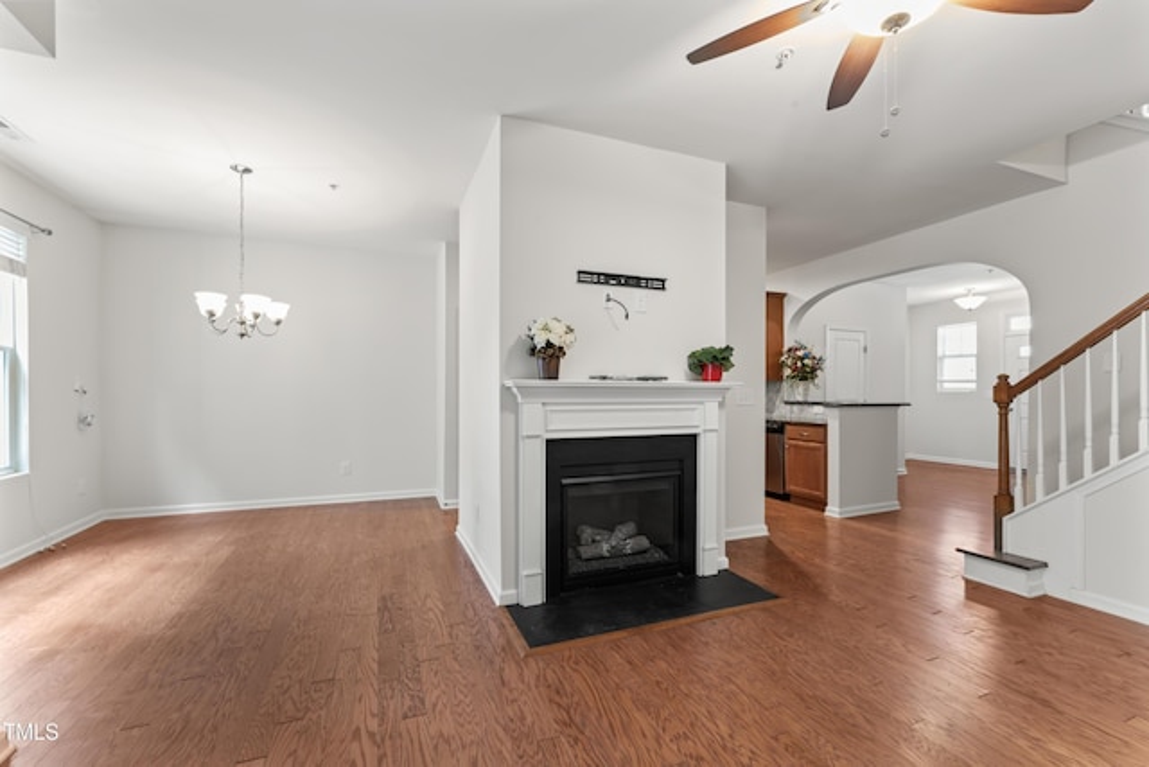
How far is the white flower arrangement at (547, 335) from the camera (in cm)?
281.2
